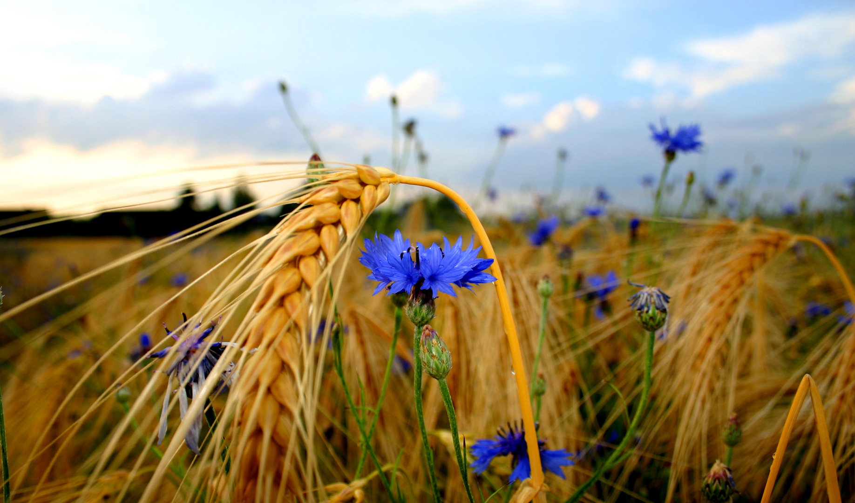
Along the viewing direction, how far away is the golden straw at (505, 314)? Tell me briefly. -> 5.0 in, roughly.
Along the viewing direction, how far away is the cornflower bud at (434, 353)? Tell me briefly. -> 5.3 in, roughly.
Along the viewing direction, how far away is point (329, 226)? Tell me briefly. -> 4.3 in, roughly.
Along the viewing direction, how far away is point (269, 366)? Tell me briefly. -> 3.9 in, roughly.
